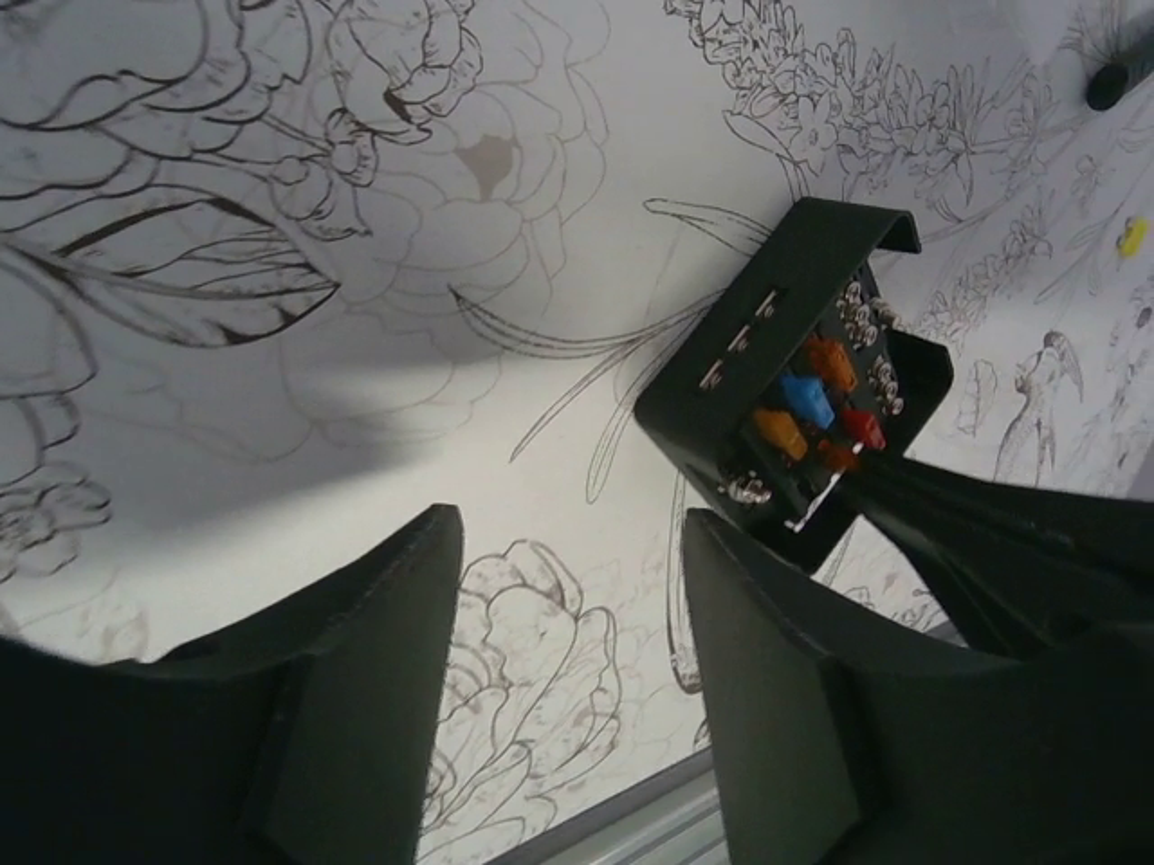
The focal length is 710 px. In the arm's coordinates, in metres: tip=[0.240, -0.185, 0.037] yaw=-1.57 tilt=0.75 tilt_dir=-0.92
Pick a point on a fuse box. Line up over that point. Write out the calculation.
Fuse box: pixel (796, 368)
Going straight down, the gripper lands at: (472, 460)
Error right in the image ≈ 0.090 m
Error up in the image ≈ 0.012 m
Image right, in the arm's axes = (cos(yaw), sin(yaw)) = (cos(-1.57), sin(-1.57)) = (0.001, -1.000)
Image up, in the arm's axes = (-sin(yaw), cos(yaw)) = (1.000, 0.001)
Move = error right * image right + error up * image up = 0.090 * (0.001, -1.000) + 0.012 * (1.000, 0.001) = (0.012, -0.090) m
New position = tip + move = (0.240, -0.185) + (0.012, -0.090) = (0.252, -0.275) m
Length of the move = sqrt(0.012^2 + (-0.090)^2) = 0.091 m
Lined up already (within 0.02 m)? 0.091 >= 0.02, so no
